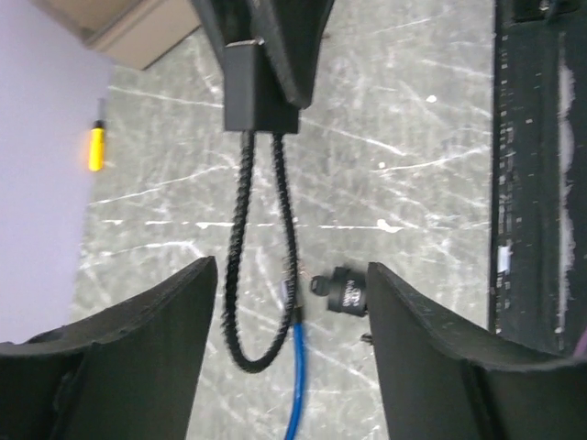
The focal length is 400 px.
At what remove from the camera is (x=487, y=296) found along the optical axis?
442mm

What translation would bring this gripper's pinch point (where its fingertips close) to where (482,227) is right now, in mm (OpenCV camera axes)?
(224, -9, 308)

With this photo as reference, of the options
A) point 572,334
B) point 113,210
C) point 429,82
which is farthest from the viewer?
point 113,210

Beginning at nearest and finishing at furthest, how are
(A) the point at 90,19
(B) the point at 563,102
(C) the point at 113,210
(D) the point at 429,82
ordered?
(B) the point at 563,102 → (D) the point at 429,82 → (A) the point at 90,19 → (C) the point at 113,210

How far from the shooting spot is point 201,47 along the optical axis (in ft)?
2.341

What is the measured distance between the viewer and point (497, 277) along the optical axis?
17.36 inches

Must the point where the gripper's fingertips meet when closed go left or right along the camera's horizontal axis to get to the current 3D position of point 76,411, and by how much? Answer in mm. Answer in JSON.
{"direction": "left", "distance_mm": 32}

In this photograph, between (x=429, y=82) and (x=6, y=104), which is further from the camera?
(x=6, y=104)

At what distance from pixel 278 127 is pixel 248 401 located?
49.4 cm

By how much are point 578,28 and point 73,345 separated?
0.578 m

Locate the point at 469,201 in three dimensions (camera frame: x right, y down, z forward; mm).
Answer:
(212, -23, 469)

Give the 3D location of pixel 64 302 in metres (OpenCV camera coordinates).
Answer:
(-0.423, 0.152, 0.742)

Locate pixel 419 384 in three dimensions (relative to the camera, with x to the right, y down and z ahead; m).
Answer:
(0.025, 0.033, 0.077)

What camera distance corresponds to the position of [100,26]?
0.657 m

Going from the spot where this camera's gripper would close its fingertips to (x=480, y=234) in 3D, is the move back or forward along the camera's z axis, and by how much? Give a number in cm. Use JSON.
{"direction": "forward", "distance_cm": 30.8}

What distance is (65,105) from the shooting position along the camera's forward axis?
73.8 centimetres

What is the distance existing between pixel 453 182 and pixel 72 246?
677 millimetres

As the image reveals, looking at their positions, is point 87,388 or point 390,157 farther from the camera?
point 390,157

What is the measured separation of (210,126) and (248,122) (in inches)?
21.80

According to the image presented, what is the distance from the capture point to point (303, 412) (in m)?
0.513

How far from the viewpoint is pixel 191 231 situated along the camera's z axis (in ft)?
2.132

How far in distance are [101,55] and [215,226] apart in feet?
1.509

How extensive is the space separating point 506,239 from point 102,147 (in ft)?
2.357

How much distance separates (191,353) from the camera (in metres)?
0.116

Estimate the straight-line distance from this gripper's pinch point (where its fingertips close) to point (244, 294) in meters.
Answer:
0.450

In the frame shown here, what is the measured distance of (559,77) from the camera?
1.456 ft

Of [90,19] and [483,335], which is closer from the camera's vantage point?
[483,335]
